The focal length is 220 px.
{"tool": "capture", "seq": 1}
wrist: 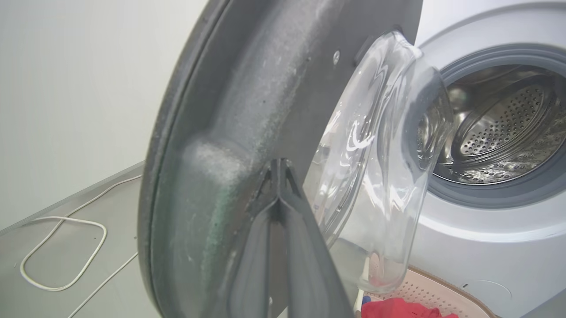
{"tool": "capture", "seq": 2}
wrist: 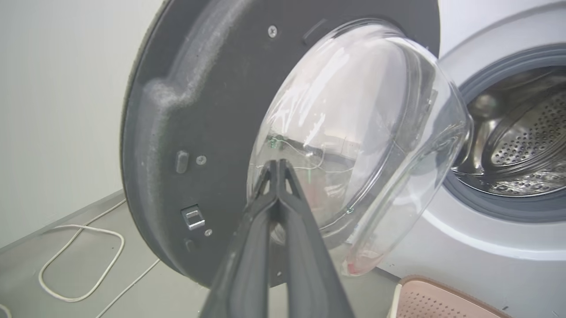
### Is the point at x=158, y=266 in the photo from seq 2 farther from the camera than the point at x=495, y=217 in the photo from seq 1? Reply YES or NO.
YES

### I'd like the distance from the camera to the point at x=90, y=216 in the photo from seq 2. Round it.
30 inches

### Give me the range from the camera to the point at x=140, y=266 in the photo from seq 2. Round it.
24 inches

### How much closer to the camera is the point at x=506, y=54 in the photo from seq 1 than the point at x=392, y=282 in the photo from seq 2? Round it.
10 inches

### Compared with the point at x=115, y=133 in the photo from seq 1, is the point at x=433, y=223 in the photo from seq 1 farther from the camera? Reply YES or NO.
NO

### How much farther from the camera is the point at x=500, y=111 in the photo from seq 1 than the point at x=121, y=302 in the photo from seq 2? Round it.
5 inches

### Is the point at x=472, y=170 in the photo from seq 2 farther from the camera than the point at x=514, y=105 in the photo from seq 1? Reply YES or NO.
YES

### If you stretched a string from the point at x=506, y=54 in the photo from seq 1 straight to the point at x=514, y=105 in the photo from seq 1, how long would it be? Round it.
17 inches

